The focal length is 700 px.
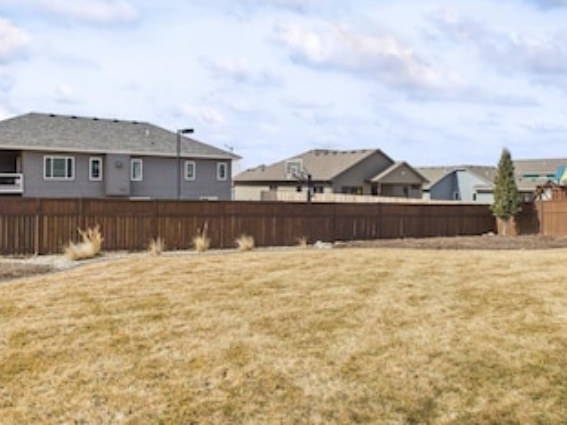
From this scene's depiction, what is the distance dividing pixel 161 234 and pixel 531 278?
11.4m

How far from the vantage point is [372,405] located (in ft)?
21.0

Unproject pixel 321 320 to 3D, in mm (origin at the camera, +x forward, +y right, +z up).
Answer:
(9405, 512, -1420)

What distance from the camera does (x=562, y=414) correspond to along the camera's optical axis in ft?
20.6

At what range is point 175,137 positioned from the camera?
41.5 metres

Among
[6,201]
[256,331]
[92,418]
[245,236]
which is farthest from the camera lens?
[245,236]

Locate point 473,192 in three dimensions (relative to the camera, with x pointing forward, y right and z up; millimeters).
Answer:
(62998, 17114, 1829)

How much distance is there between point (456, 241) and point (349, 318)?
51.9ft

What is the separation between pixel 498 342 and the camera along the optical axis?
8406mm

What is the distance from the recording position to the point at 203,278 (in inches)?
507

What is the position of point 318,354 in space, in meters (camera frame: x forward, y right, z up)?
(7.83, 0.38, -1.56)

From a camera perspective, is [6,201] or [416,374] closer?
[416,374]

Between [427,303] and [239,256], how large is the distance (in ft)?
24.7

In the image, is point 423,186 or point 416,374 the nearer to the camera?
point 416,374

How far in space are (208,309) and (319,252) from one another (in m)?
8.47

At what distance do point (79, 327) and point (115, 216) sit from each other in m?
11.7

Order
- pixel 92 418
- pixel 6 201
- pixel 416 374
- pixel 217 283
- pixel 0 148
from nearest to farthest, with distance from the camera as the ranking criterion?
pixel 92 418
pixel 416 374
pixel 217 283
pixel 6 201
pixel 0 148

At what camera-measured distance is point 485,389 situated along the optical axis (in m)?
6.84

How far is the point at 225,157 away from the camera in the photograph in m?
41.0

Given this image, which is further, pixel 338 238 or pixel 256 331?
pixel 338 238

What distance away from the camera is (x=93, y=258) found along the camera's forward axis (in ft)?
58.2

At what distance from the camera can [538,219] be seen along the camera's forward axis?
29.8m

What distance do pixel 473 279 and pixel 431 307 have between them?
9.72ft
